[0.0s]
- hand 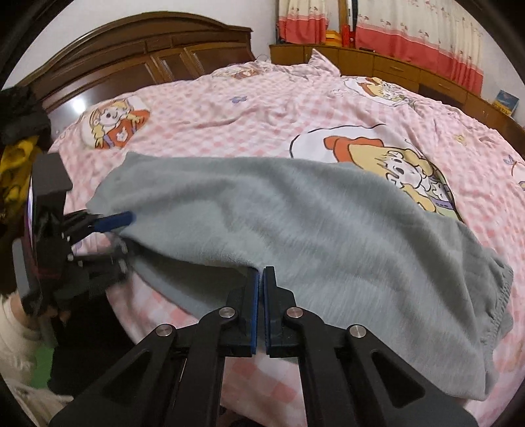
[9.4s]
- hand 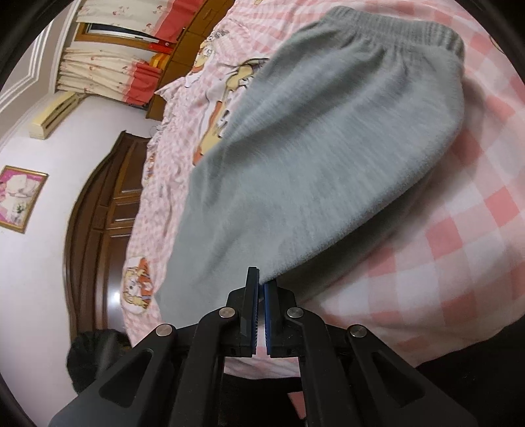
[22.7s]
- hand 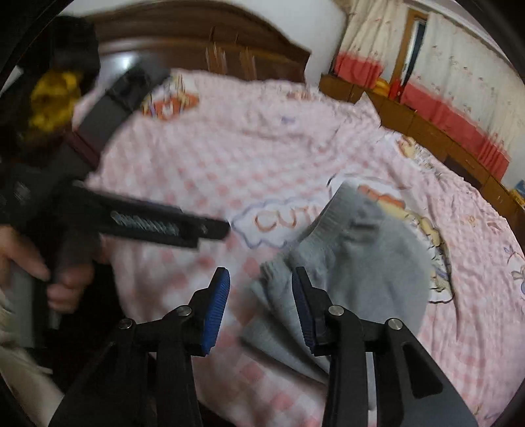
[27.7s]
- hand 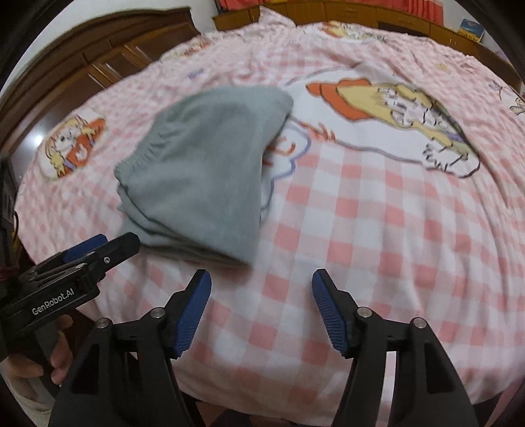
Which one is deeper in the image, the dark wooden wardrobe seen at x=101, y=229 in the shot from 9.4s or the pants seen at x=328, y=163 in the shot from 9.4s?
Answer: the dark wooden wardrobe
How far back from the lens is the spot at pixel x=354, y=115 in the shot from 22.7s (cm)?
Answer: 88.8cm
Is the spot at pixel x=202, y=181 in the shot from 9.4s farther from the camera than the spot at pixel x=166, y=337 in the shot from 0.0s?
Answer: yes
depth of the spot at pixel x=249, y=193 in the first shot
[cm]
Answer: 20.6cm
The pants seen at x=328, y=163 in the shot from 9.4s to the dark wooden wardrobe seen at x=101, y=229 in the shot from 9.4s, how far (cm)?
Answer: 147.8cm
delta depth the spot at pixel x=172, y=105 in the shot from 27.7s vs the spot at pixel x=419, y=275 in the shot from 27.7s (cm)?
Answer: 9.1cm
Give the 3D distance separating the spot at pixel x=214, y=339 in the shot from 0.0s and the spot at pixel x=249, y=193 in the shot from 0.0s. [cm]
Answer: 16.0cm
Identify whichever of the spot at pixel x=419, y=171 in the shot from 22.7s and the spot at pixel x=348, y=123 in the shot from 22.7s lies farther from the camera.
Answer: the spot at pixel x=348, y=123 in the shot from 22.7s
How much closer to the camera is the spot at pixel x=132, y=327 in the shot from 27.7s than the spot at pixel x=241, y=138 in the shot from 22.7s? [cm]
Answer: 37.3cm
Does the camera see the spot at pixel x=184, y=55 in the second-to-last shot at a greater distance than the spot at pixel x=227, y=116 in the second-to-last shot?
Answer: yes
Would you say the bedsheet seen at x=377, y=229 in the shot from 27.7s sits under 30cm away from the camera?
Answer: yes
